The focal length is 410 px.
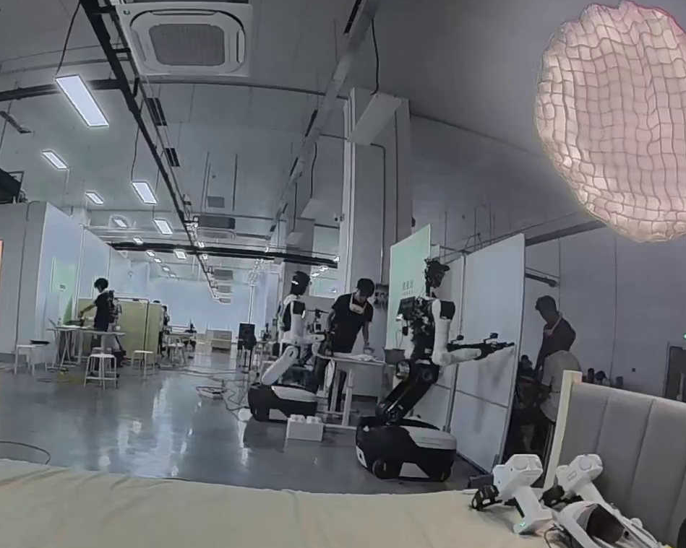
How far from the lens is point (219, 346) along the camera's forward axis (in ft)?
20.921

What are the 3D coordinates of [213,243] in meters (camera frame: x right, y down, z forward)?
(-2.346, -0.614, 7.405)

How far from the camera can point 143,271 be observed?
263.66 inches

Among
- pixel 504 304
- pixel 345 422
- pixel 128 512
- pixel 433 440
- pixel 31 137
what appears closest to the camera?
pixel 128 512

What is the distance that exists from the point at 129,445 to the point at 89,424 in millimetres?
667

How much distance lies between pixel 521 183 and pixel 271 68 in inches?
197.72

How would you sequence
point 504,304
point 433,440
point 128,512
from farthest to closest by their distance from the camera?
point 504,304, point 433,440, point 128,512

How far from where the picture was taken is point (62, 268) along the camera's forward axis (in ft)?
19.723

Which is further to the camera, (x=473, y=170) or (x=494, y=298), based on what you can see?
(x=473, y=170)

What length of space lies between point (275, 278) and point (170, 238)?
2.124 metres

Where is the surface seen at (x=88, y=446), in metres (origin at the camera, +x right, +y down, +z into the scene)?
(-1.753, 1.170, 2.274)

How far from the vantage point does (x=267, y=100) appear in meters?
6.480

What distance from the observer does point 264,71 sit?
5803mm

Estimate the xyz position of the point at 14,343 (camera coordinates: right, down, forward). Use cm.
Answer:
(-518.7, 85.9, 502.2)

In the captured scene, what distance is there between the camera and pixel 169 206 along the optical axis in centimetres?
730.8

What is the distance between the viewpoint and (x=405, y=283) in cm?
451.0

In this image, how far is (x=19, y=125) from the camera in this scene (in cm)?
530.1

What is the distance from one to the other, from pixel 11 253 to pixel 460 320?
21.982ft

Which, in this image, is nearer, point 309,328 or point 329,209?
point 309,328

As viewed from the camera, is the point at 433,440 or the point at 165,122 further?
the point at 165,122

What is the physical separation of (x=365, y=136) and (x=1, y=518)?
5331 millimetres

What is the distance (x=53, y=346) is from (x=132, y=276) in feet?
6.365

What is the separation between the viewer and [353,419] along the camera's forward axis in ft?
13.043
